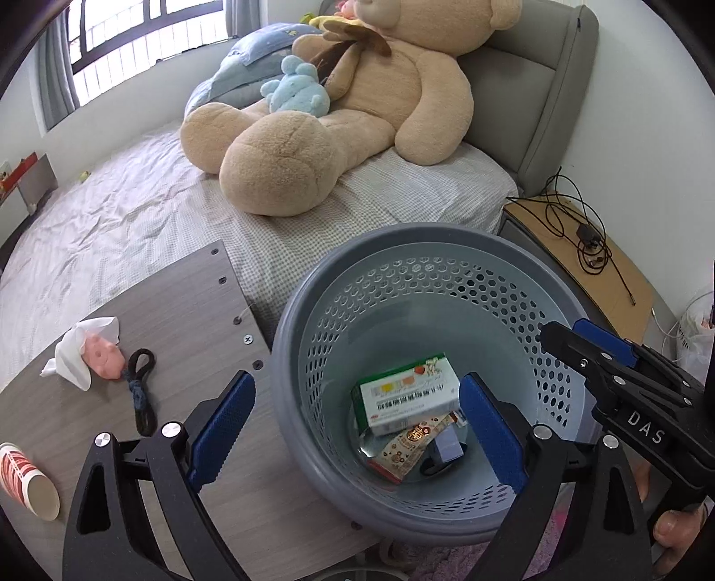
[request] Please identify which of the white-and-green medicine box at (409, 394) and the grey perforated basket at (286, 366) is nearest the camera.
[reply] the grey perforated basket
[request] Does the printed snack wrapper at (412, 442) appear deeper in the image than the wooden table at (188, 304)?
[reply] yes
[request] Is the large teddy bear at (340, 116) more than 10 inches from where the picture was taken?
[reply] yes
[request] What's the as-the-crow-flies distance from the wooden table at (188, 304) to the printed snack wrapper at (412, 442)? Answer in inches.
[reply] 11.6 inches
[request] How far does the small bluish carton at (450, 444) lie from the point of view of this shot? Answer in inches.
[reply] 12.2 inches
[request] Of the spot at (532, 94) and the spot at (317, 132), which lies nearer to the camera?
[reply] the spot at (317, 132)
[request] What is the depth value of the spot at (535, 383)? Answer in inches.
[reply] 9.4 inches
